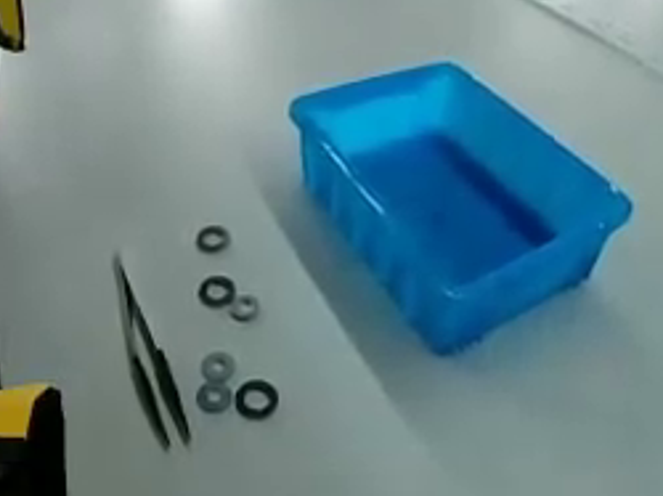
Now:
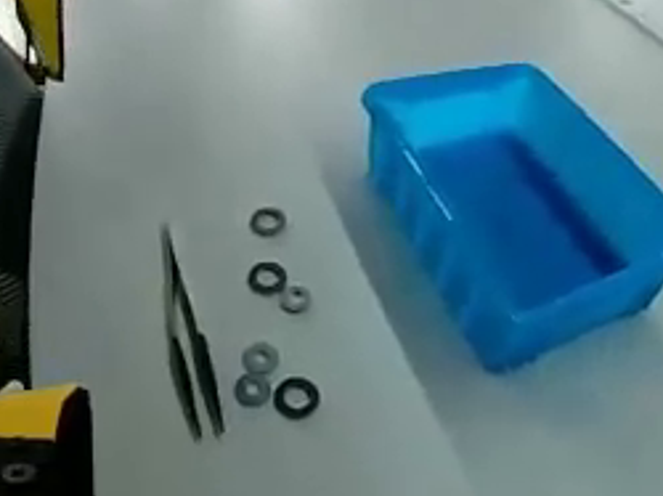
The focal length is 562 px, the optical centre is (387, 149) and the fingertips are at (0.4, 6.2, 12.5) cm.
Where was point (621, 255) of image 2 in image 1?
[552, 227]
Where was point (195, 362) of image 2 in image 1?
[156, 376]
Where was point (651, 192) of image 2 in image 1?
[578, 168]
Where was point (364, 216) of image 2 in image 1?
[304, 224]
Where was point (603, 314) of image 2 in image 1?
[543, 287]
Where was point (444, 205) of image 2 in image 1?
[375, 201]
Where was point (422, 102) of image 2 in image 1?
[347, 108]
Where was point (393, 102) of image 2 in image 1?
[319, 111]
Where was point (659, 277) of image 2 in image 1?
[593, 244]
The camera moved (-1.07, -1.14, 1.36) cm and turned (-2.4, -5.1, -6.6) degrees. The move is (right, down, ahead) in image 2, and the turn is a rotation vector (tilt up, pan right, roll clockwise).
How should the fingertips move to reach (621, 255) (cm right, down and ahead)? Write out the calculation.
Same point in image 1: (552, 227)
Lens distortion: too large to triangulate
Estimated depth: about 29.0 cm
Right of the camera: about 13.0 cm
Down from the camera: about 5.9 cm
Offset = (right, down, depth) - fingertips = (13.0, 5.9, 29.0) - (0.4, 6.2, 12.5) = (12.6, -0.3, 16.5) cm
Between the fingers? no
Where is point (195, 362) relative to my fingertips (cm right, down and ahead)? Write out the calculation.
Same point in image 1: (156, 376)
Lens distortion: too large to triangulate
Estimated depth: about 22.7 cm
Right of the camera: about -8.5 cm
Down from the camera: about 9.5 cm
Offset = (right, down, depth) - fingertips = (-8.5, 9.5, 22.7) - (0.4, 6.2, 12.5) = (-8.9, 3.3, 10.2) cm
Between the fingers? no
